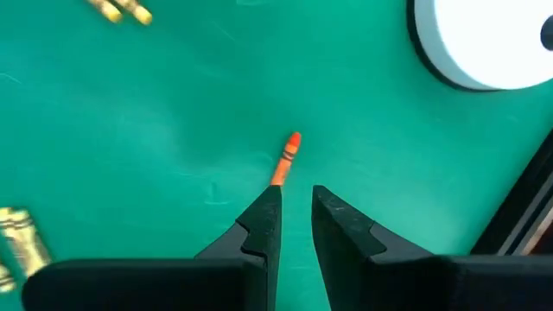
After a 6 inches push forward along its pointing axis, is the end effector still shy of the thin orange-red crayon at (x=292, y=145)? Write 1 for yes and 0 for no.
0
